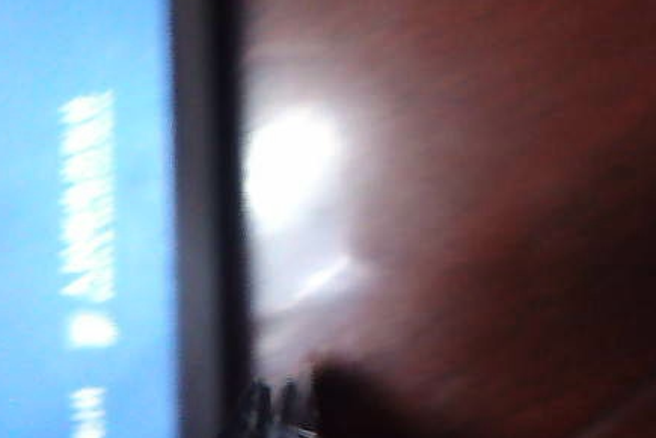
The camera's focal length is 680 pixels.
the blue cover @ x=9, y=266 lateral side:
left
